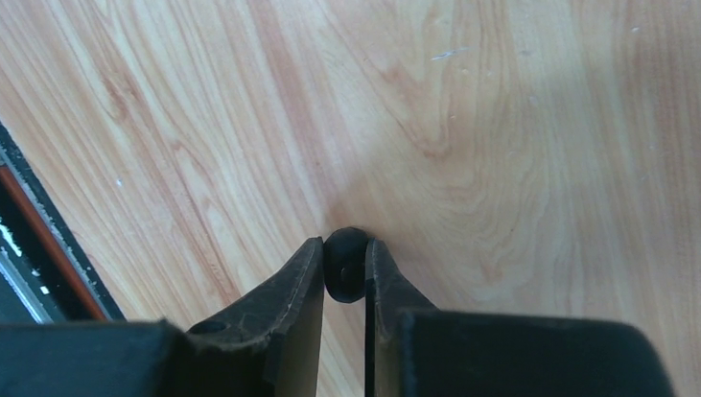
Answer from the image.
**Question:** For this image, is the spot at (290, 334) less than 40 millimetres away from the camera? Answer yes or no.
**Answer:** No.

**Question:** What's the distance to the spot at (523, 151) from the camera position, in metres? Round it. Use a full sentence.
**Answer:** The spot at (523, 151) sits 0.13 metres from the camera.

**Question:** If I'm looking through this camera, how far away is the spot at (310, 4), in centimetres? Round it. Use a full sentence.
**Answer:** The camera sees the spot at (310, 4) at a depth of 13 centimetres.

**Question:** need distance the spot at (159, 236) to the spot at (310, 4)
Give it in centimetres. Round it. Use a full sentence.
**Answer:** The 3D distance between the spot at (159, 236) and the spot at (310, 4) comes to 11 centimetres.

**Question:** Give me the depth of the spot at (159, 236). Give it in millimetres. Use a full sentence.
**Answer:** The camera sees the spot at (159, 236) at a depth of 175 millimetres.

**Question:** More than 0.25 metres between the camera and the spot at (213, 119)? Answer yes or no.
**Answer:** No.

